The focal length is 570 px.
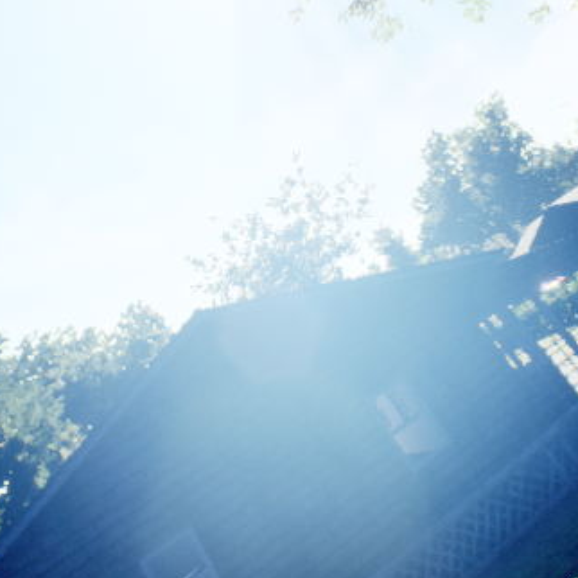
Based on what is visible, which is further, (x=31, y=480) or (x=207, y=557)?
(x=31, y=480)

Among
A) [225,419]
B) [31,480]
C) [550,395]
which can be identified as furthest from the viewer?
[31,480]

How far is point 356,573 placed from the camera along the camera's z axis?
35.8ft

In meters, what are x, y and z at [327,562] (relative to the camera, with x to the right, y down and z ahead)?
(0.65, 4.80, 10.90)

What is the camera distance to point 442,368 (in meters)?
12.3

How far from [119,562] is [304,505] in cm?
337

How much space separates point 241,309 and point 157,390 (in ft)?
7.37

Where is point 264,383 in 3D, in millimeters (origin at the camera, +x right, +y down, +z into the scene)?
(-516, 1813, 11674)

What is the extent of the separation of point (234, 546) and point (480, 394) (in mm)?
5673

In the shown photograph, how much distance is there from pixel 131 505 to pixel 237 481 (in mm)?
1930

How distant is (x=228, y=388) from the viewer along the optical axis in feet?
37.8

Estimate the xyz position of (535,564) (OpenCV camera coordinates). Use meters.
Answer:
(4.02, 4.45, 10.23)

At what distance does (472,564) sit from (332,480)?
9.61 feet

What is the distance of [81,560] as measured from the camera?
10280 millimetres

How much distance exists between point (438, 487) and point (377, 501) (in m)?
1.24

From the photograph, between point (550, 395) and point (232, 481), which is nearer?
point (232, 481)

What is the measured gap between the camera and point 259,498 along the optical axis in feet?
36.2

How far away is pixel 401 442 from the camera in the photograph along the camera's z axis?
20.4 metres

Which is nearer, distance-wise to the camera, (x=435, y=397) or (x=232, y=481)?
(x=232, y=481)

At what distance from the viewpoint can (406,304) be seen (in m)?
12.7

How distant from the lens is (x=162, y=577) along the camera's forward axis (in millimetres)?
28343

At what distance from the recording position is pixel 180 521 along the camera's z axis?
10.7 m

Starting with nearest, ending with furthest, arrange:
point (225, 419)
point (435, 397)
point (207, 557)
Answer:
point (207, 557) < point (225, 419) < point (435, 397)
